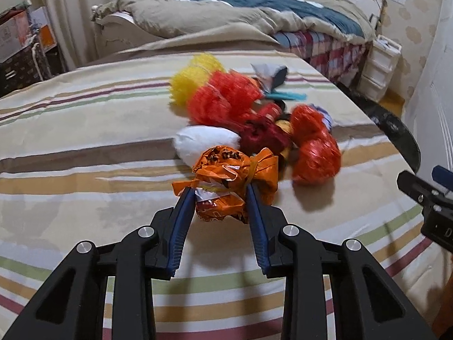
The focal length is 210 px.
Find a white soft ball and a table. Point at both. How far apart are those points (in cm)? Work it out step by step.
White soft ball: at (202, 142), depth ≈ 17.4 cm
Table: at (62, 156), depth ≈ 19.1 cm
Difference in the image plane ≈ 16.4 cm
Depth difference = 19.1 - 17.4 = 1.7 cm
Straight-line distance = √(difference in the image plane² + depth difference²) = √(16.4² + 1.7²) = 16.5 cm
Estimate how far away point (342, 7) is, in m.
1.285
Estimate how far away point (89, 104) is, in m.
0.264
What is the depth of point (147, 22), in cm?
60.6
